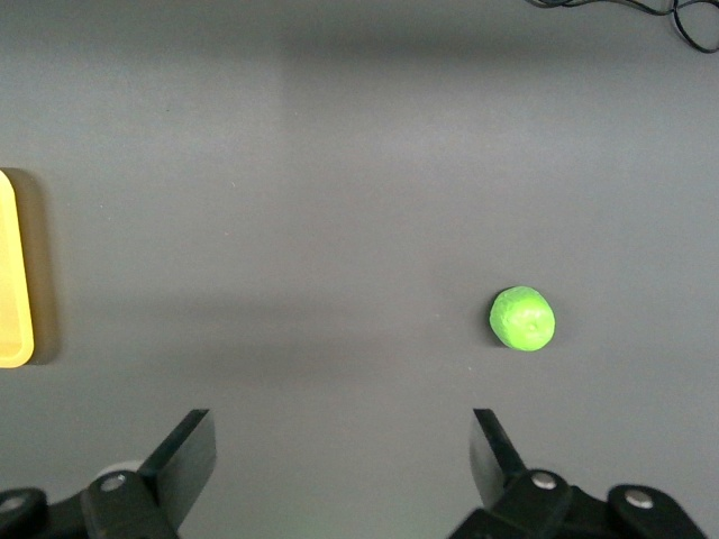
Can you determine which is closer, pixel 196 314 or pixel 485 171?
pixel 485 171

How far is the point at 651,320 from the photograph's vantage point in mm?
564

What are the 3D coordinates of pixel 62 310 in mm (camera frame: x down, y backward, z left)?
(53, -578, 403)

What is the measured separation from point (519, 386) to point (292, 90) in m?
0.48

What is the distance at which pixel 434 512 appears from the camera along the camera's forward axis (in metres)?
0.63

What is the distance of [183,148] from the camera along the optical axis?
1.749ft

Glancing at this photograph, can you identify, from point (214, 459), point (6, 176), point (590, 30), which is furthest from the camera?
point (6, 176)

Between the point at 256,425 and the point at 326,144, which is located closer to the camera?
the point at 326,144

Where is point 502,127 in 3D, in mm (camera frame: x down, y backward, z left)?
(-173, -520, -169)

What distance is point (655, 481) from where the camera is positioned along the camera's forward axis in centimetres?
61.0

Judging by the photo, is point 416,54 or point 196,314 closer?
point 416,54

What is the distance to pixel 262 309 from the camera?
22.51 inches

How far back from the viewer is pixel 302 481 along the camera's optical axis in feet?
2.04

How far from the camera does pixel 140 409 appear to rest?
1.983ft

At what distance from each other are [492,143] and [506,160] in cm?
2.6

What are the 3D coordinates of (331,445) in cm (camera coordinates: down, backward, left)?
(24.5, -60.9, 4.3)

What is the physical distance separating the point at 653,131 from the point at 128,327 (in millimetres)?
710

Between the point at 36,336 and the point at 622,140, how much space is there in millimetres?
800

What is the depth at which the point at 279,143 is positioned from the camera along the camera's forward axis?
1.737ft

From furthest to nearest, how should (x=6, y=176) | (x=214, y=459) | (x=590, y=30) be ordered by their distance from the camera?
(x=6, y=176), (x=590, y=30), (x=214, y=459)

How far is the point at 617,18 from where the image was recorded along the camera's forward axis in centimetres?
49.6

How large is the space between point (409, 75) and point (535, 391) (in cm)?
43.9

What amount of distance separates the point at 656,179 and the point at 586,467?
401mm
